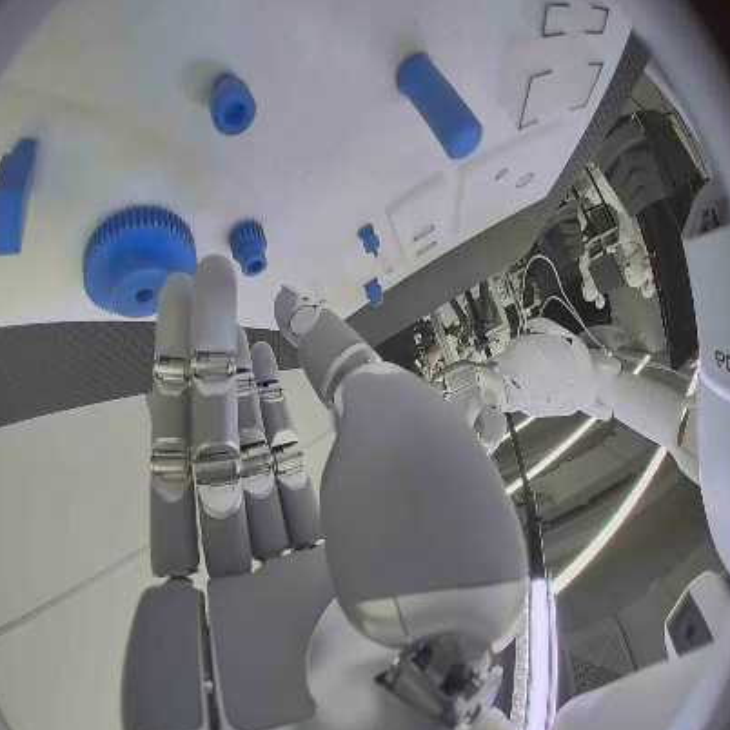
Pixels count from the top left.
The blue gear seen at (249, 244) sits 12.0 cm from the camera.
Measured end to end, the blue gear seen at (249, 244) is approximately 2.6 cm.
